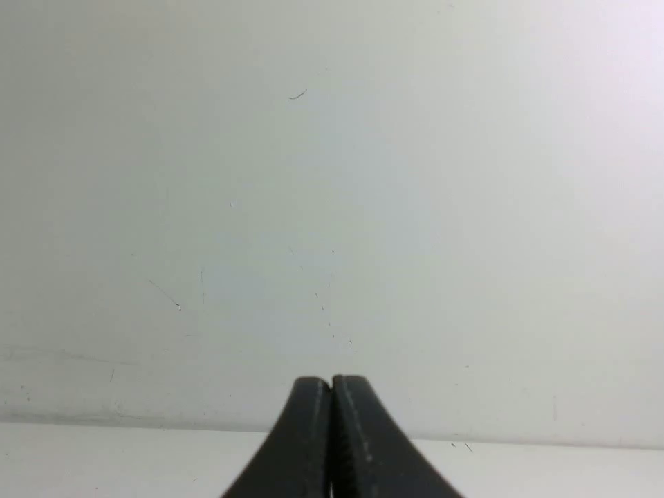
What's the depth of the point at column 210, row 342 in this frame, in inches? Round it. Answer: Depth: 28 inches.
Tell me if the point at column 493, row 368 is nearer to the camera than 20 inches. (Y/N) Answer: N
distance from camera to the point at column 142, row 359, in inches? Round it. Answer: It's 28 inches away.
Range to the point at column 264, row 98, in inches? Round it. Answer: Looks like 25 inches.
